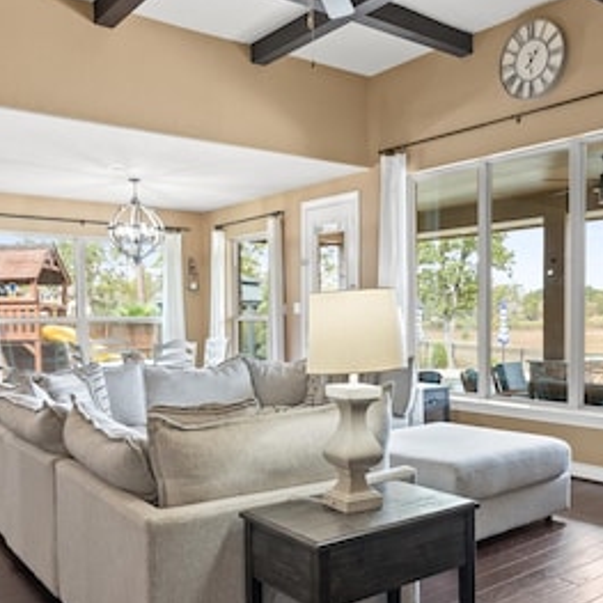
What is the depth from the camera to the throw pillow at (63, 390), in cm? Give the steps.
Edge pixels: (33, 377), (93, 402)
Real span across the line of sight ≈ 38.8 cm
Span in pixels = √((93 − 33)² + (402 − 377)²) = 65 px
Focal length ≈ 680 px
Depth = focal length × real span ÷ span in pixels = 680 × 38.8 ÷ 65 = 405.9 cm
